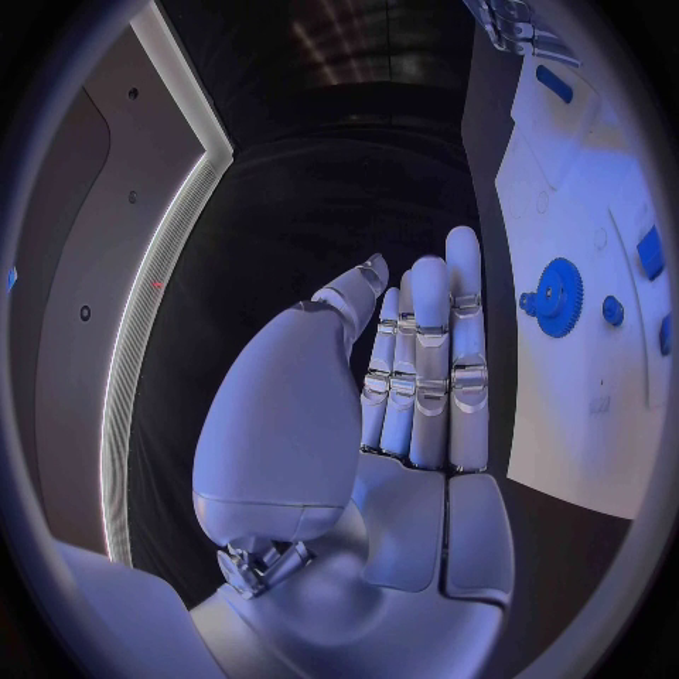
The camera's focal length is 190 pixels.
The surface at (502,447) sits 186 millimetres from the camera.
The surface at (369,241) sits 699 millimetres from the camera.
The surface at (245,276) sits 811 millimetres from the camera.
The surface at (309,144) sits 914 millimetres from the camera.
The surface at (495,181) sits 232 millimetres from the camera.
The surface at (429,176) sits 701 millimetres from the camera.
